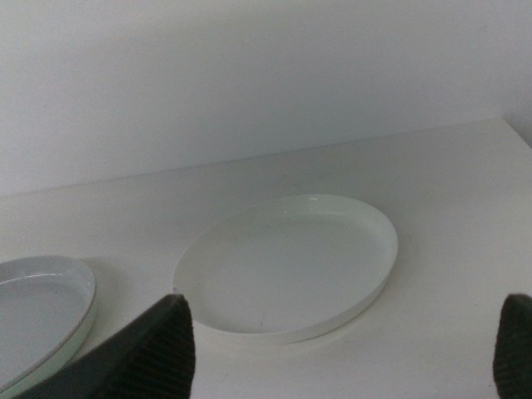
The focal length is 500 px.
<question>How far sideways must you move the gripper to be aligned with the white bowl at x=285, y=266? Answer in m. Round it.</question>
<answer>0.03m to the left</answer>
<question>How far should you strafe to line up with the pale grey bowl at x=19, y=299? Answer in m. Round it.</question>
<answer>0.27m to the left</answer>
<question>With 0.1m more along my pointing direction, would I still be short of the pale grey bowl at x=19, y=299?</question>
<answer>Yes</answer>
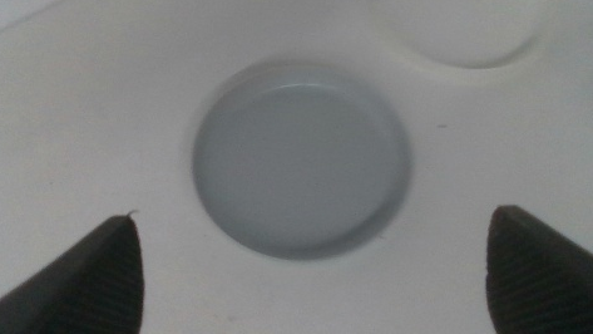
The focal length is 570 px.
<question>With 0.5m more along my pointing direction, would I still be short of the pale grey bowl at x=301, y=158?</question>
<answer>No</answer>
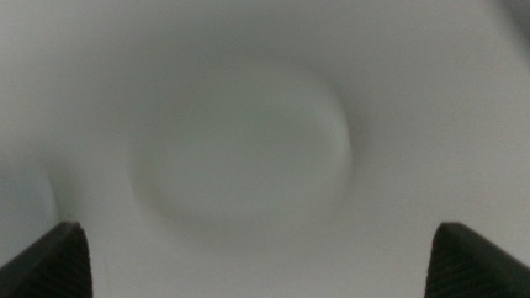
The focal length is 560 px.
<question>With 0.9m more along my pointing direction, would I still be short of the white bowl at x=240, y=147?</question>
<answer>No</answer>
